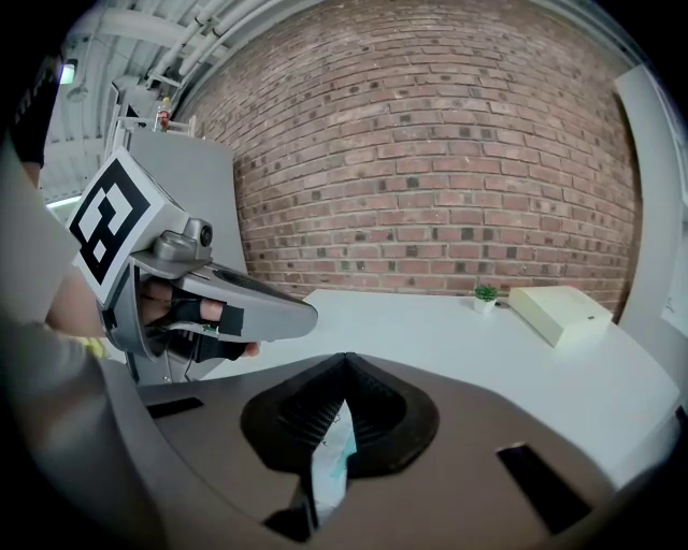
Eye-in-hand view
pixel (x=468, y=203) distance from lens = 44.5 cm
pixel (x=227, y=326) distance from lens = 8.1 cm
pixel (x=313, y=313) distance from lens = 12.3 cm
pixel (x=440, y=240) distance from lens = 51.4 cm
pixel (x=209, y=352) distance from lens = 9.6 cm
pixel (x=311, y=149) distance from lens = 56.2 cm
